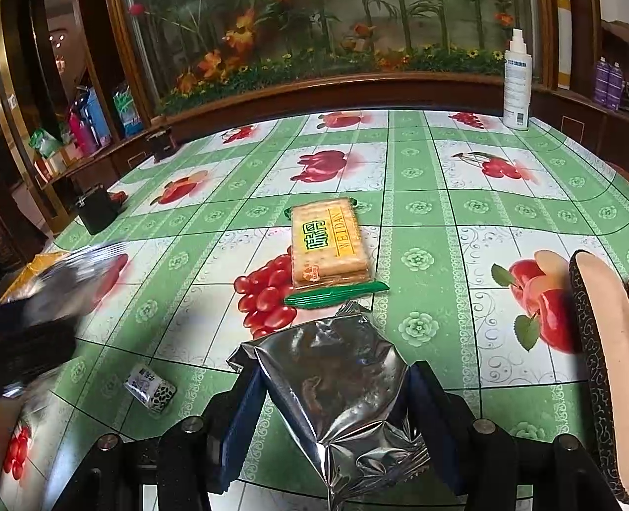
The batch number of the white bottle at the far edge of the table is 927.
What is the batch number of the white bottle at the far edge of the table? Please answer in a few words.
Batch number 927
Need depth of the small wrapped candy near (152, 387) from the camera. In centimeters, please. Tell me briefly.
Depth: 14.5 cm.
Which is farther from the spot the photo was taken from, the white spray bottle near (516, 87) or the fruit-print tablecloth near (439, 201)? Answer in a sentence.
The white spray bottle is the farther one.
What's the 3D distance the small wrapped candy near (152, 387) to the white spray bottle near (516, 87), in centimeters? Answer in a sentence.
It's about 56.4 cm.
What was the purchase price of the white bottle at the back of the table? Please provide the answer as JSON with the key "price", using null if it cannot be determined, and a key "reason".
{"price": null, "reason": "The purchase price cannot be determined from the photo."}
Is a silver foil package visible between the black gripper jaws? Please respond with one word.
Yes
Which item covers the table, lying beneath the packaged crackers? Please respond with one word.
Tablecloth
